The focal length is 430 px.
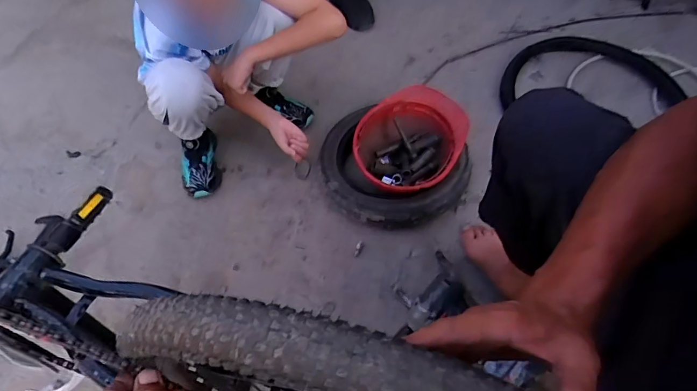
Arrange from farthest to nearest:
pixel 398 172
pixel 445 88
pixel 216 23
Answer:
pixel 445 88, pixel 398 172, pixel 216 23

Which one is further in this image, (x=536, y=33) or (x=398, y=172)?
(x=536, y=33)

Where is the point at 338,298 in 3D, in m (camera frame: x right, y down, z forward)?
(-0.021, 0.221, 0.912)

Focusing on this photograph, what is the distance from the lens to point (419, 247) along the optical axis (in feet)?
3.083

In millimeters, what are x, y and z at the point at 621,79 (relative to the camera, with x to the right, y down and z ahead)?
(759, -324, 1184)

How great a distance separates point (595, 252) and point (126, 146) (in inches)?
48.49

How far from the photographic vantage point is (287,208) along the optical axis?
41.06 inches

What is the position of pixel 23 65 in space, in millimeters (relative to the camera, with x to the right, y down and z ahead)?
(-1106, -442, 1448)

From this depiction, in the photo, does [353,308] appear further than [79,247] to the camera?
No

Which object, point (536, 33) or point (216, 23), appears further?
point (536, 33)

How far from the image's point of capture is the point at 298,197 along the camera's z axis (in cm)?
105.8

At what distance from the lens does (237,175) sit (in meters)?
1.104

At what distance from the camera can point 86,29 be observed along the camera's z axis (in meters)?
1.479

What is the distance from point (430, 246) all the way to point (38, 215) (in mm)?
972

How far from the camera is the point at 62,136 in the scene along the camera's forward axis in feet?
4.139

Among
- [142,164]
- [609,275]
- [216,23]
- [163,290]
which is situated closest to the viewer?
[609,275]

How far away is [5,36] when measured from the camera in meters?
1.472

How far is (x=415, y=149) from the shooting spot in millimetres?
1001

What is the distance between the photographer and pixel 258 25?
0.889 m

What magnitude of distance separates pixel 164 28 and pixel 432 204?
65.2 centimetres

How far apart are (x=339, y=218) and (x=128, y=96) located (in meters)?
0.790

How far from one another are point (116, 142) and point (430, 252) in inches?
37.30

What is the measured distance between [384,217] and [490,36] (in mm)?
780
